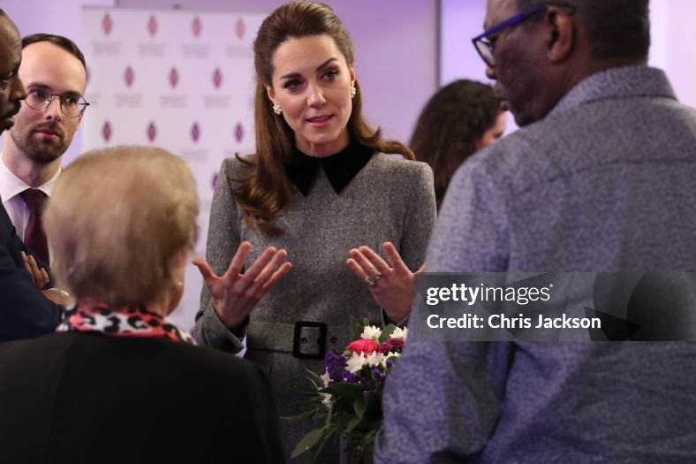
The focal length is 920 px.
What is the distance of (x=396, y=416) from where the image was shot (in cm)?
130

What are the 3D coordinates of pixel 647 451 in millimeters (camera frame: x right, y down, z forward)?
(401, 293, 1256)

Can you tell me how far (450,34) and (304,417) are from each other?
617 centimetres

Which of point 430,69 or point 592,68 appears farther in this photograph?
point 430,69

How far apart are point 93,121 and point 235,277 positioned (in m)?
4.46

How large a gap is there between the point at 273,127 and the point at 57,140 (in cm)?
80

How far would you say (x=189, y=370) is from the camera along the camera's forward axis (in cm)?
131

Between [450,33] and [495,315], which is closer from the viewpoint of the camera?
[495,315]

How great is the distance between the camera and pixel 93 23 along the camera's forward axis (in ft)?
20.6

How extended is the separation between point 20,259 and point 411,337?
38.3 inches

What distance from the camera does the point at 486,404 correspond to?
1.27 metres

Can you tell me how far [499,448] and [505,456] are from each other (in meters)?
0.01

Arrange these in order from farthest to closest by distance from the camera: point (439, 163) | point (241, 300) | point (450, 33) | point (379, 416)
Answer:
1. point (450, 33)
2. point (439, 163)
3. point (241, 300)
4. point (379, 416)

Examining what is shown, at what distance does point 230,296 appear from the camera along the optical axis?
222 centimetres

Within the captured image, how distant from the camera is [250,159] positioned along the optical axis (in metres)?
2.61

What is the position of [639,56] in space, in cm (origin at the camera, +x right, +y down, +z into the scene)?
(41, -25, 131)

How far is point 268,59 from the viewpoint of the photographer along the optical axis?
251cm

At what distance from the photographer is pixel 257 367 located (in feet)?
4.47

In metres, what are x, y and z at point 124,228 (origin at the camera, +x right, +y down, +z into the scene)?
(-0.32, -0.01, 1.32)

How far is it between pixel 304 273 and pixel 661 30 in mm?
6216

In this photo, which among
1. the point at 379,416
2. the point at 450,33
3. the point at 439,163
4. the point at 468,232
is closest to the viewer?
the point at 468,232

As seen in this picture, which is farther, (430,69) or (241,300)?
(430,69)

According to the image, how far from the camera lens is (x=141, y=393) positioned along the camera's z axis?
129cm
